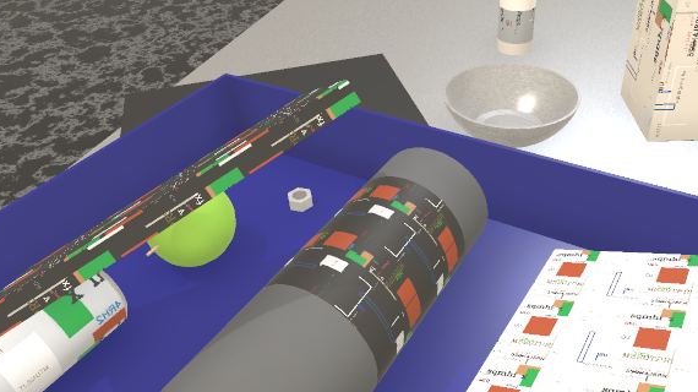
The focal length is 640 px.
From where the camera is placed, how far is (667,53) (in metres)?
0.544

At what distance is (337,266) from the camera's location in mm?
370

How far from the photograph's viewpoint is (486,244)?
50.2 cm

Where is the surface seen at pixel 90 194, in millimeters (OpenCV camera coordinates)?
(-202, -2, 522)

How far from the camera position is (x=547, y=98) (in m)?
0.641

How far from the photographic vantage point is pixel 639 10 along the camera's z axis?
0.607 metres

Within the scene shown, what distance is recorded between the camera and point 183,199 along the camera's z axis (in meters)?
0.312

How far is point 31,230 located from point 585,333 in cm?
39.0

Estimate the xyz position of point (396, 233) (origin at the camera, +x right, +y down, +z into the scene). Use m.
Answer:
(0.029, 0.023, 0.394)

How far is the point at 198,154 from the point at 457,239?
0.952 feet

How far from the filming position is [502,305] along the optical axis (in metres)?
0.451

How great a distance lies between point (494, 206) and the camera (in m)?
0.516

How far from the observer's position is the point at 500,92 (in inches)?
26.13

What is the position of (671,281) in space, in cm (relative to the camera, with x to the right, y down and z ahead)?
(19.6, 5.2, 38.1)
